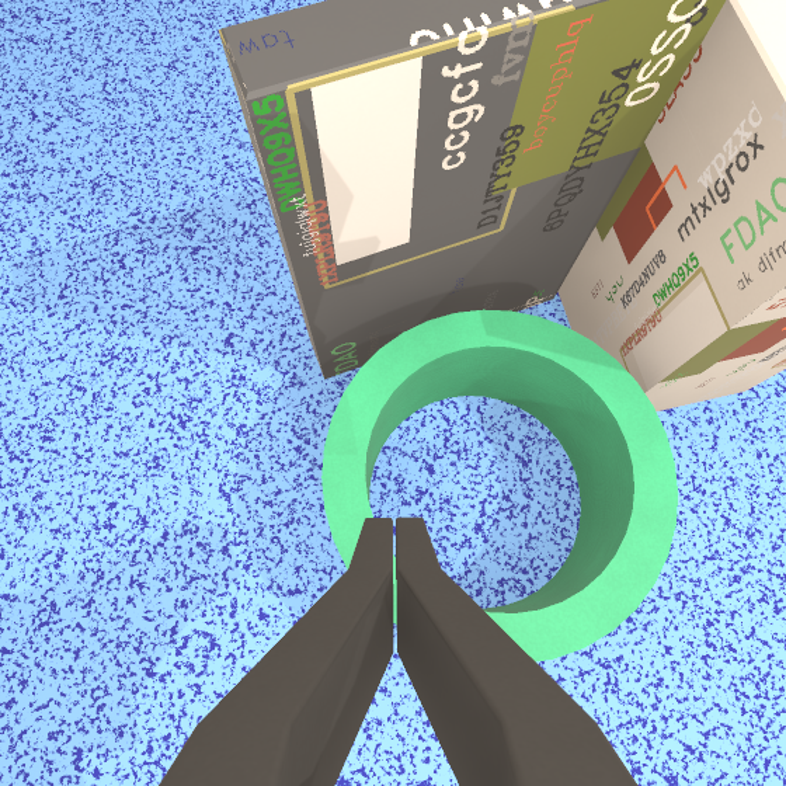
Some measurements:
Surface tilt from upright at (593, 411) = 0°
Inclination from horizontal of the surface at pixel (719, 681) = 0°
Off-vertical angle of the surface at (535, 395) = 0°
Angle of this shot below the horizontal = 71°
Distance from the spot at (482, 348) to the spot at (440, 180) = 59 millimetres
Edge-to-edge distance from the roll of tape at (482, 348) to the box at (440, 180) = 11 millimetres
